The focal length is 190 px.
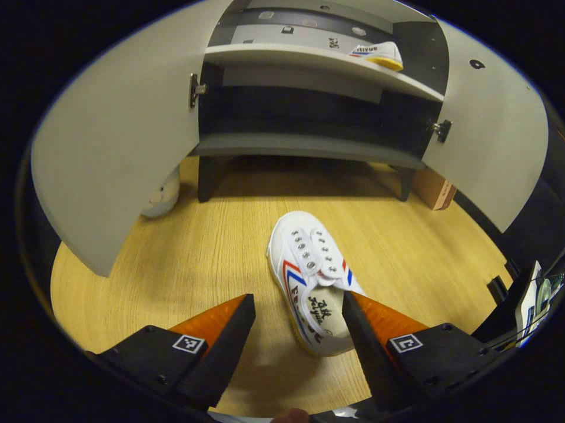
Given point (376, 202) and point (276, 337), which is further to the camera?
point (376, 202)

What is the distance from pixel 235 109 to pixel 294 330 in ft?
1.726

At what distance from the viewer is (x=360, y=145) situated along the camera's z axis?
29.5cm

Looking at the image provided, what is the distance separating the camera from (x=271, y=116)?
0.446 meters

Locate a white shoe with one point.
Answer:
[313, 282]

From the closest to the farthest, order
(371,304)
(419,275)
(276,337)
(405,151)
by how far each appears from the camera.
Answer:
(371,304)
(276,337)
(419,275)
(405,151)

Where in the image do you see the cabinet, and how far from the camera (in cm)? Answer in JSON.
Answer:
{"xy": [311, 144], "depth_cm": 27.1}

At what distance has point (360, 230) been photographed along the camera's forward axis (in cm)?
28.1

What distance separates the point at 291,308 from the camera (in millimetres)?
150

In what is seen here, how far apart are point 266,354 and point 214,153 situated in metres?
0.283

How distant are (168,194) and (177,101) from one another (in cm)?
16.9

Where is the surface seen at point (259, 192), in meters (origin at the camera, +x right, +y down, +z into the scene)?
(-0.041, -0.038, 0.338)

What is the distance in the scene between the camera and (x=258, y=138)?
0.277 meters

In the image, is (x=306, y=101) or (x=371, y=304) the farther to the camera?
(x=306, y=101)

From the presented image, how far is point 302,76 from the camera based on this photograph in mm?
353

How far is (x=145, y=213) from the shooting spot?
0.254 metres

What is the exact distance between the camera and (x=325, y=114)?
44.6 centimetres

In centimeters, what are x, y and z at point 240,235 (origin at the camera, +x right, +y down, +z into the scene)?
(-5.9, 3.8, 25.5)

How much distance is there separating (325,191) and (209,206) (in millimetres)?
216

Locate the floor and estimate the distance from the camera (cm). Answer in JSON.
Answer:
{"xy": [181, 258], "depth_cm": 21.5}
